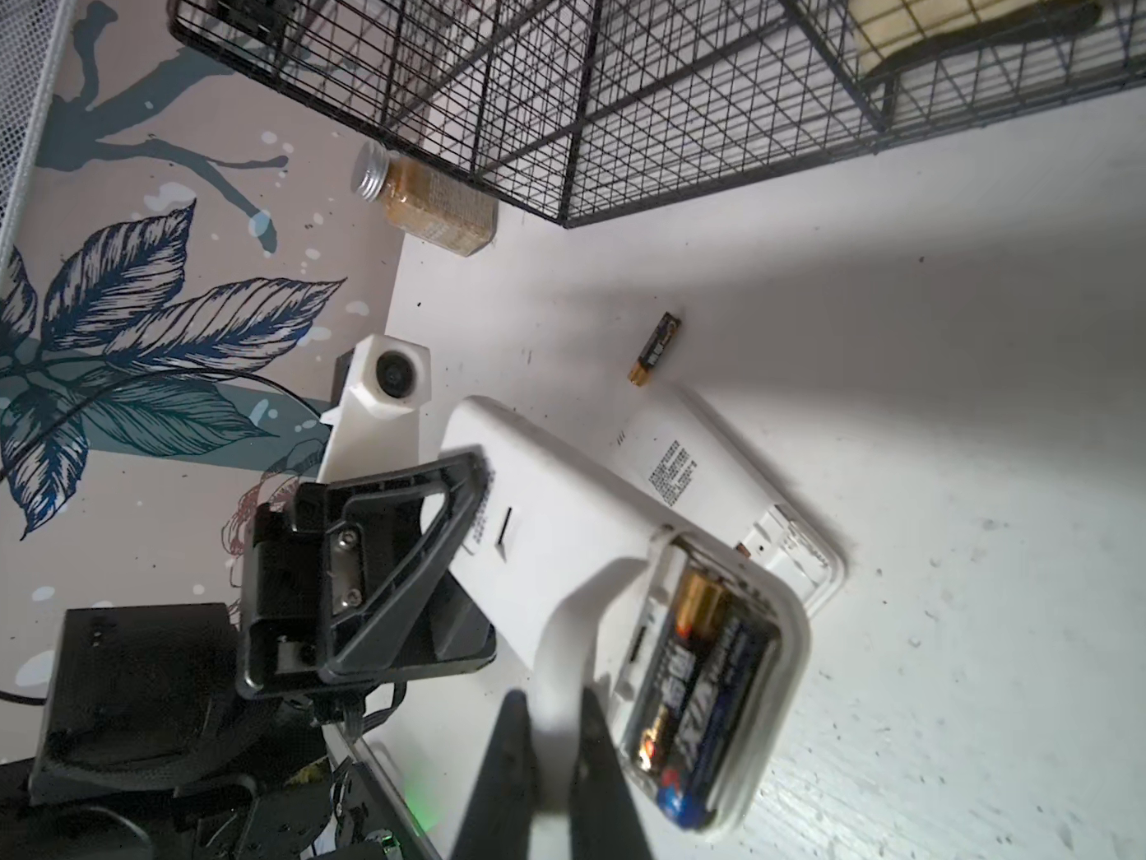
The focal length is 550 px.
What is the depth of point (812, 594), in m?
0.232
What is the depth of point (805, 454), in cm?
24.9
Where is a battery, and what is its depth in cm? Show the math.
Pixel: (698, 597)
Endpoints: (642, 770), (709, 578)
Size in pixels = √((709 - 642)² + (770 - 578)²) = 203 px
Physical size ≈ 4.0 cm
Distance = focal length × physical size / size in pixels = 550 × 4.0 / 203 = 10.8 cm
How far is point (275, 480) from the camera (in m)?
0.640
